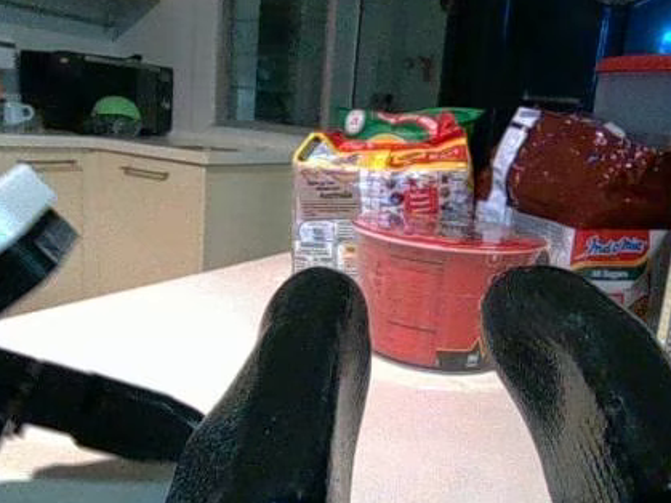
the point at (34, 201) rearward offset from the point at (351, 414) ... 3.7 inches
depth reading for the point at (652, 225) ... 16.6 inches
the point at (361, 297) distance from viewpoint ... 3.8 inches
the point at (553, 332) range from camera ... 3.1 inches
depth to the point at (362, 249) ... 16.5 inches
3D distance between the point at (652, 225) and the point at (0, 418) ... 15.4 inches
